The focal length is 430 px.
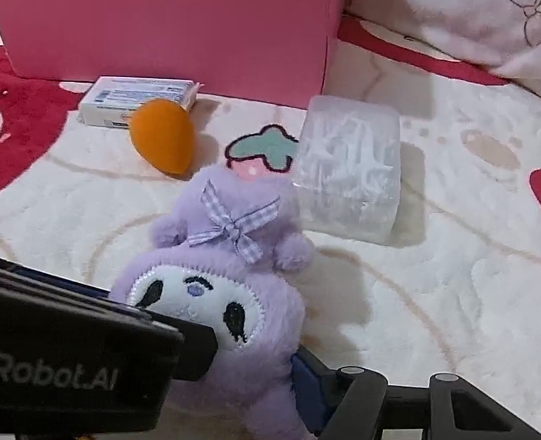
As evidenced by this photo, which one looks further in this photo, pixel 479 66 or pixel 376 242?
pixel 479 66

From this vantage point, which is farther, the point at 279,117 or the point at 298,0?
the point at 279,117

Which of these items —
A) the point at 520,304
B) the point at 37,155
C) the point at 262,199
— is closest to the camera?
the point at 262,199

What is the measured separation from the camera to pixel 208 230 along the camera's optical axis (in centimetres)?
14.9

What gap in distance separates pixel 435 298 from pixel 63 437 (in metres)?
0.185

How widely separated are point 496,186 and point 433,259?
0.294ft

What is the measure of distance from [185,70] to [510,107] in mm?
275

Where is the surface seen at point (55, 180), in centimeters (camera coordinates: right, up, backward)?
(-13.7, 2.8, -25.3)

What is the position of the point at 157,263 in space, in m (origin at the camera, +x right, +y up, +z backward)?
(-0.038, -0.015, -0.141)

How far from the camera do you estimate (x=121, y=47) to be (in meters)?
0.301

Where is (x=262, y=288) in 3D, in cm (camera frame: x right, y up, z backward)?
(-0.2, -2.2, -13.7)

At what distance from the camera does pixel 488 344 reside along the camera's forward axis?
0.187 metres

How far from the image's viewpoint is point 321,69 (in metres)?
0.283

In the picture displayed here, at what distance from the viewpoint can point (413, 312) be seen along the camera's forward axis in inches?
7.85

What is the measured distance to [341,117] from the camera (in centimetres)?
25.8

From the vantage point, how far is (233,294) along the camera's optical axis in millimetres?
134

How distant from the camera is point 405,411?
0.283ft

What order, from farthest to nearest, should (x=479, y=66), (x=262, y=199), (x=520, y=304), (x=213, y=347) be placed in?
(x=479, y=66), (x=520, y=304), (x=262, y=199), (x=213, y=347)

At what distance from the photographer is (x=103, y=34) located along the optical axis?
0.293m

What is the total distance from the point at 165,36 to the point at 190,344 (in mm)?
242

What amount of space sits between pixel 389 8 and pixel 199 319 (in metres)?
0.396

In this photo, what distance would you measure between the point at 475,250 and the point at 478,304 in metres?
0.036

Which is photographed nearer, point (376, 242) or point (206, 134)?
point (376, 242)
